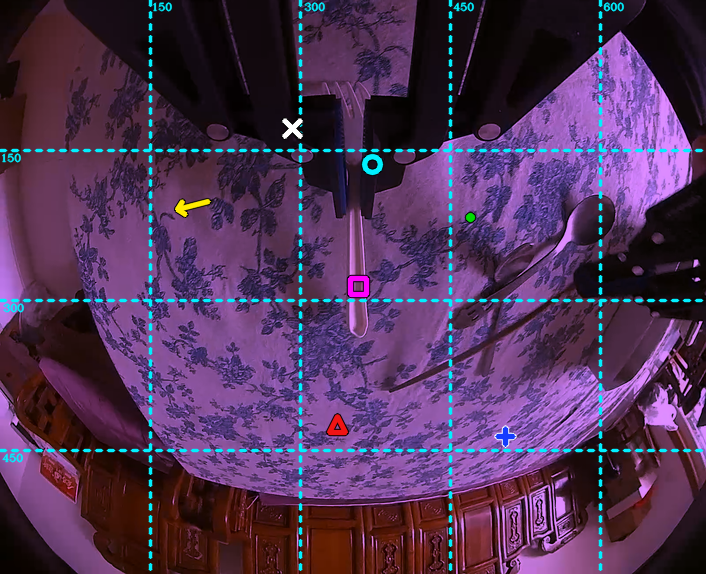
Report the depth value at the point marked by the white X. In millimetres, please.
68 mm

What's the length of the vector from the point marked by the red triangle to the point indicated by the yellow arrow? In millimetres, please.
240 mm

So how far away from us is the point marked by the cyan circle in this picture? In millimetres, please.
85 mm

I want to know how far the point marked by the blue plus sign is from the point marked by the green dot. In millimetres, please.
374 mm

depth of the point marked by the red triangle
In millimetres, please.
249 mm

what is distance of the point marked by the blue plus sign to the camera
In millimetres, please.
323 mm

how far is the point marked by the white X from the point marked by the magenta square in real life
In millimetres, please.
95 mm

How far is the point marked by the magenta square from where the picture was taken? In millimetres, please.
147 mm

